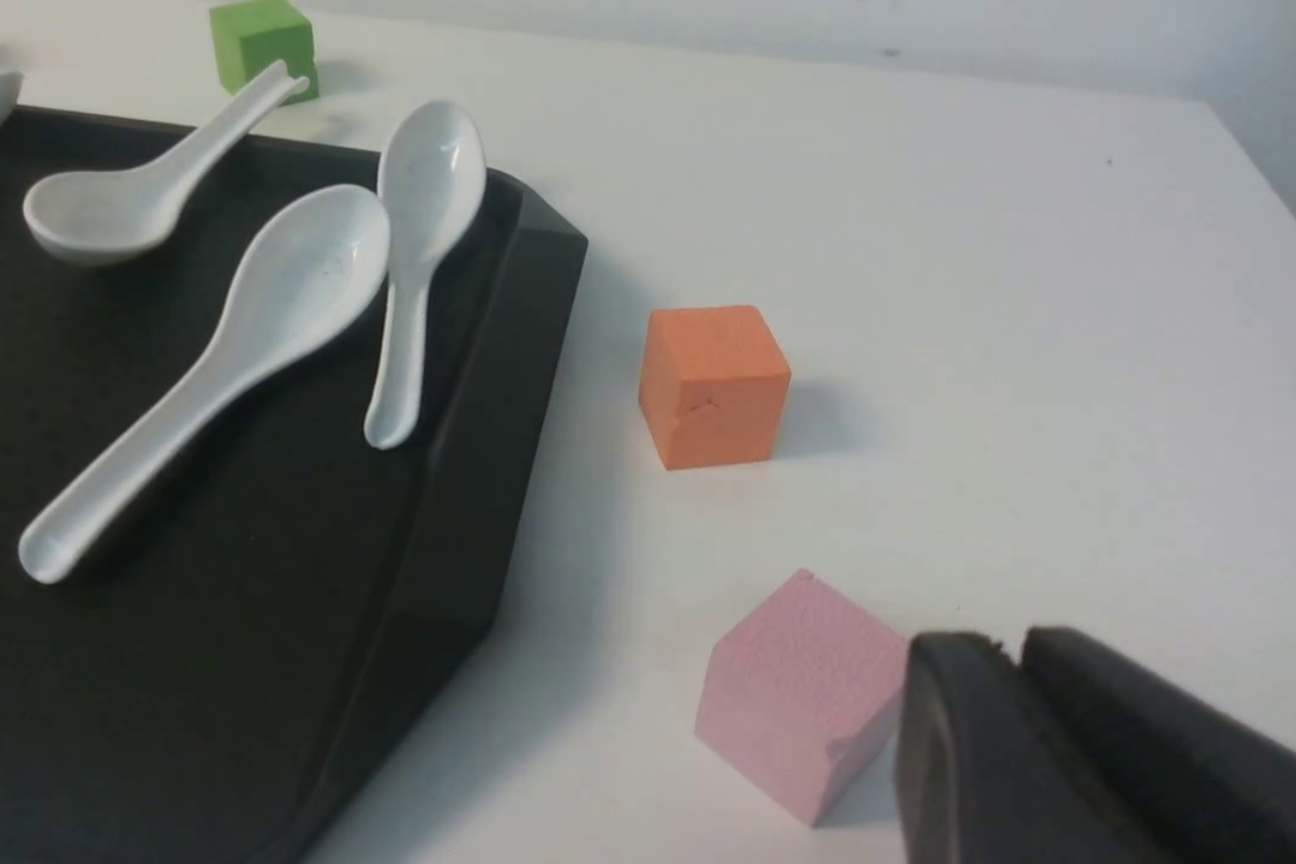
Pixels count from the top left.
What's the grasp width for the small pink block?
3.9cm
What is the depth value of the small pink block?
21.7cm
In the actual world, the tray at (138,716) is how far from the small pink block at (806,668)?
14.1cm
